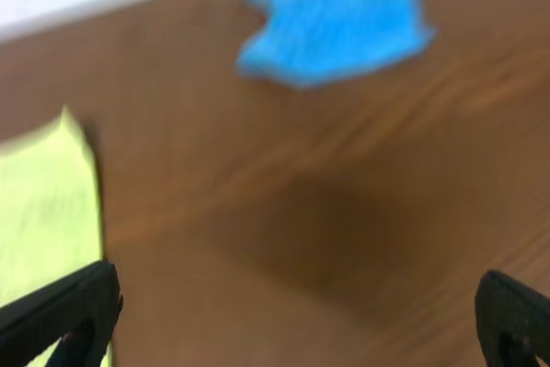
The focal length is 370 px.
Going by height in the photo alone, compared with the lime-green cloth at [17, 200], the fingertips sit lower.
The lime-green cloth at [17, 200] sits 30.8cm from the gripper's fingertips.
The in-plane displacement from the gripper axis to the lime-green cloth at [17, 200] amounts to 23.0cm left and 8.4cm down.
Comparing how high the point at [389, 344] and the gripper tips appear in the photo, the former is lower.
